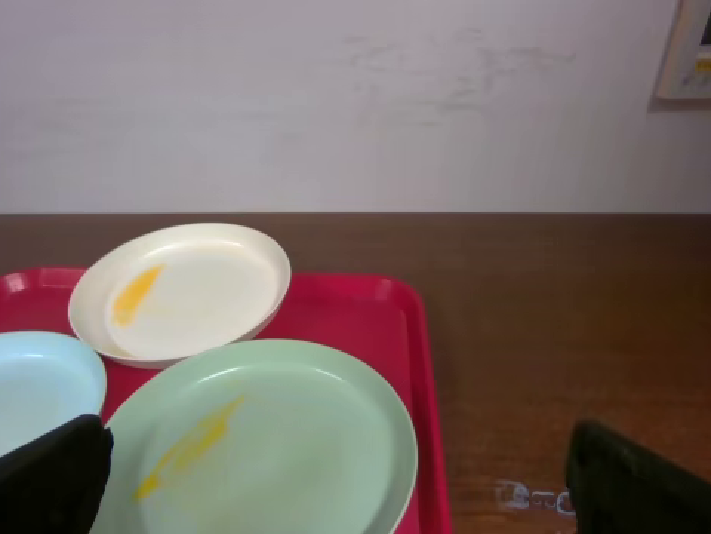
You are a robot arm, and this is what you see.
depth at the spot at pixel (354, 512):
25.9 cm
the spot at pixel (17, 83) z-depth:
54.7 cm
measured distance the spot at pixel (92, 171) to the spot at pixel (17, 83):
12.5 cm
the spot at pixel (311, 98) camera range:
55.6 cm
the spot at pixel (169, 155) z-depth:
59.0 cm
the spot at pixel (179, 140) / the spot at pixel (277, 140) distance:
12.1 cm
